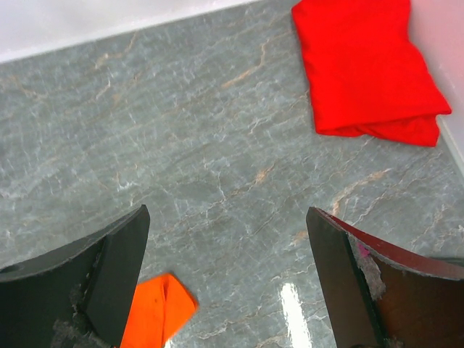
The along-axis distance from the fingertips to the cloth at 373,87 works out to 29 cm.
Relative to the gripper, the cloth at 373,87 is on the right.
